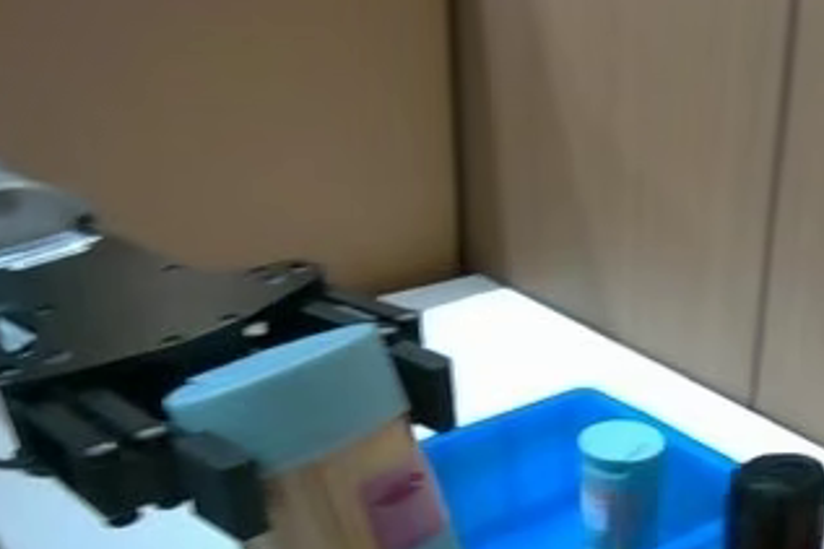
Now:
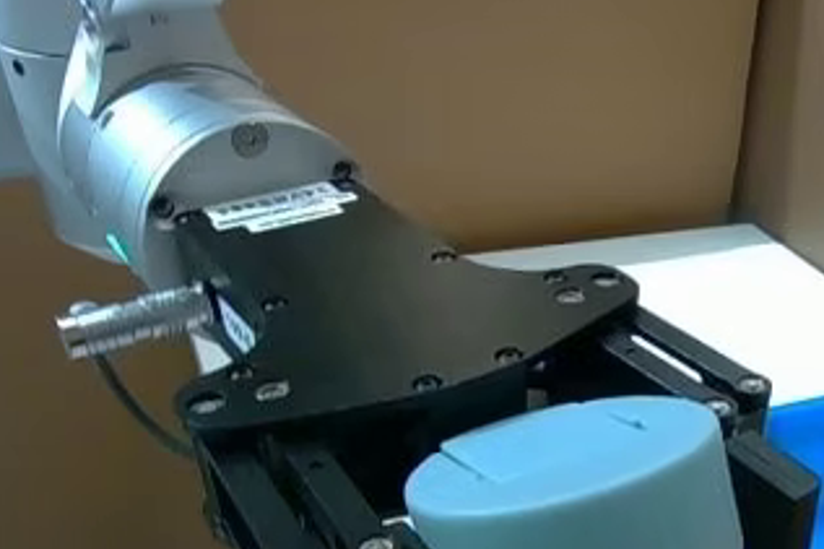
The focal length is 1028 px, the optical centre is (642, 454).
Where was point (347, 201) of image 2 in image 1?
[90, 242]
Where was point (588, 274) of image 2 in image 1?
[286, 266]
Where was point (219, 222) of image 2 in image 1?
out of view
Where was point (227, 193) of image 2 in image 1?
out of view
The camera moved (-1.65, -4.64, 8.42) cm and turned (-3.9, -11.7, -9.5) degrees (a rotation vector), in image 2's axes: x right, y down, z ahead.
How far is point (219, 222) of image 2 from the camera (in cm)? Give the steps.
In image 1: out of view, so can't triangulate
Estimated depth ≈ 22.4 cm
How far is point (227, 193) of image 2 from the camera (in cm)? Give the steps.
In image 1: out of view, so can't triangulate
Estimated depth ≈ 23.3 cm
